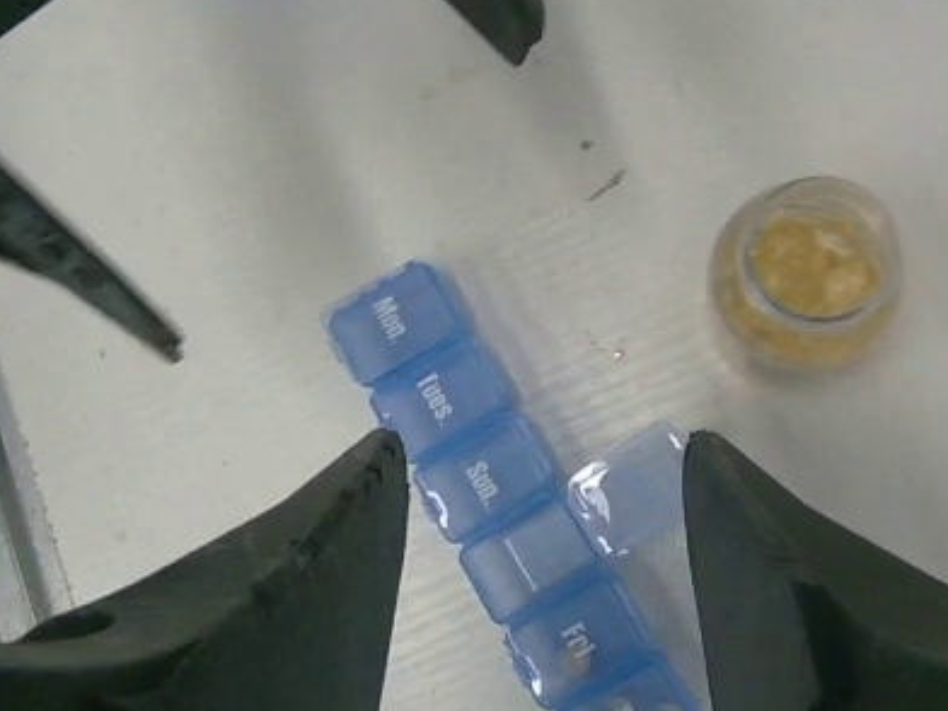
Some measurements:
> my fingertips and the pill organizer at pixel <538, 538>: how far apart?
approximately 14.6 cm
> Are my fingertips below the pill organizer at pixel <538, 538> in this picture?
no
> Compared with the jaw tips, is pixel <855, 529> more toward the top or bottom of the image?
bottom
